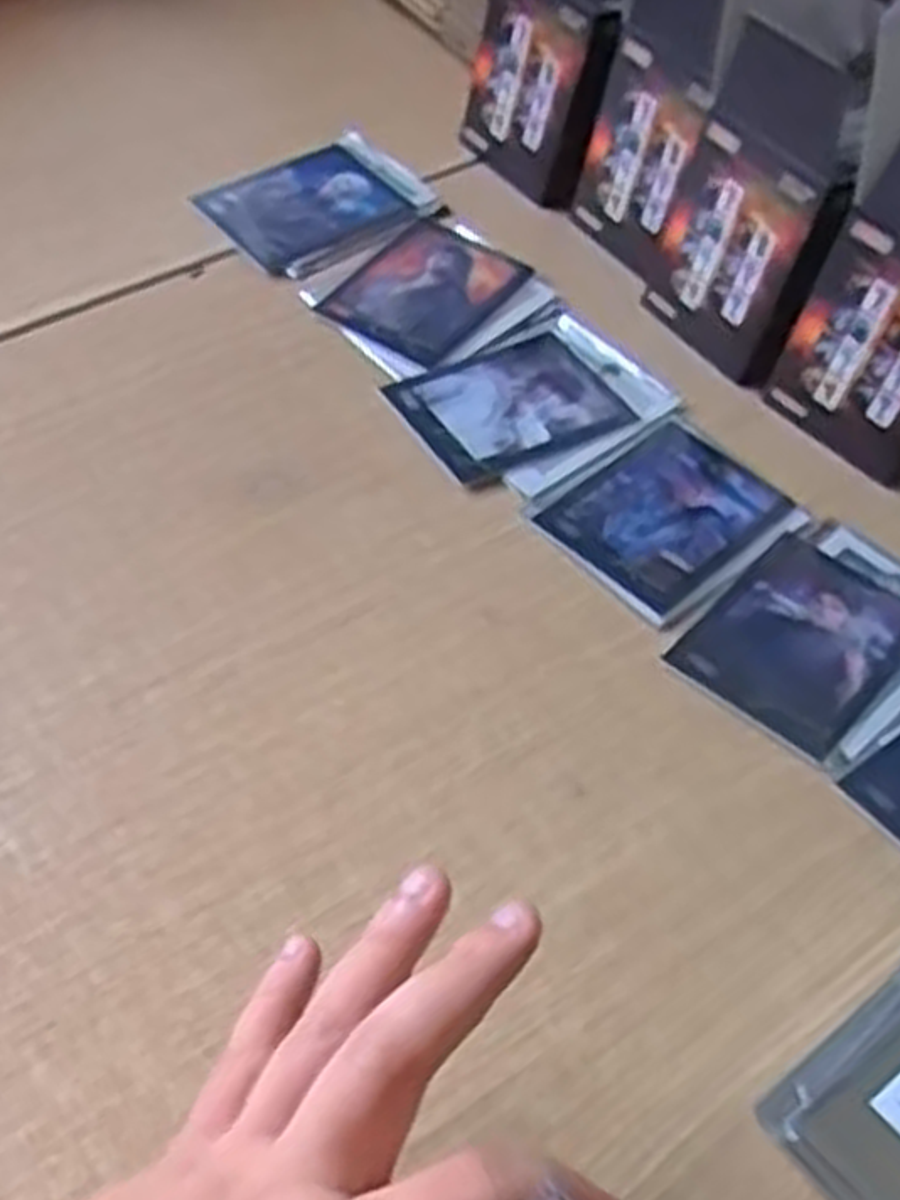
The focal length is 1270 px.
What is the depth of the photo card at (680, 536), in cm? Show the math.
Endpoints: (593, 577), (734, 459)
Actual span ≈ 7.9 cm
Apparent span = √((734 - 593)² + (577 - 459)²) = 184 px
Distance = focal length × actual span / apparent span = 1270 × 7.9 / 184 = 54.5 cm
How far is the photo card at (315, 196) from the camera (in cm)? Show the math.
Endpoints: (192, 199), (439, 207)
Actual span ≈ 12.9 cm
Apparent span = √((439 - 192)² + (207 - 199)²) = 247 px
Distance = focal length × actual span / apparent span = 1270 × 12.9 / 247 = 66.3 cm
